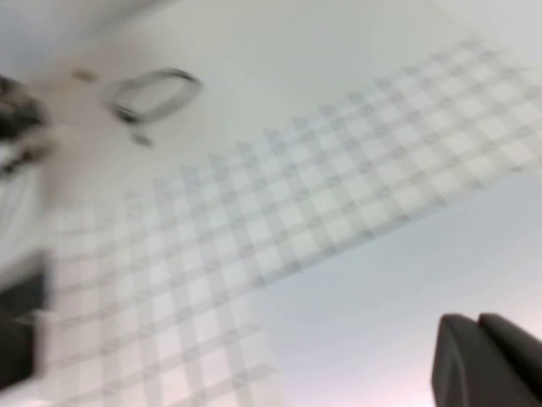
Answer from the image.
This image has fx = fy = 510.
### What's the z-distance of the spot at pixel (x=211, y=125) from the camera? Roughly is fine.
0.71 m

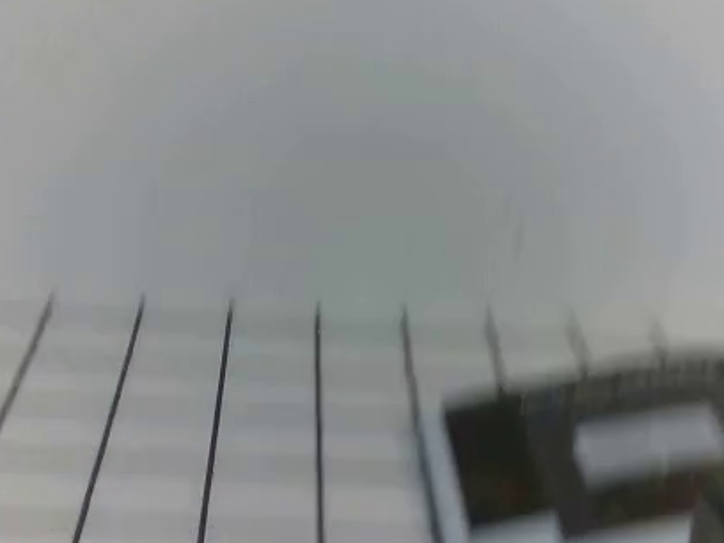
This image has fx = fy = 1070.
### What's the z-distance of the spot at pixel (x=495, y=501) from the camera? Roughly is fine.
0.43 m

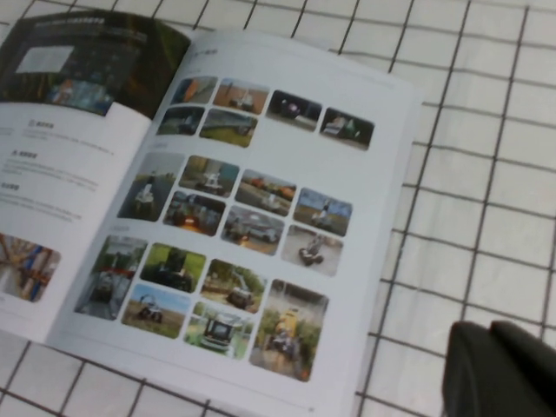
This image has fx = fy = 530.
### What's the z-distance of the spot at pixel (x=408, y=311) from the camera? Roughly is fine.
0.35 m

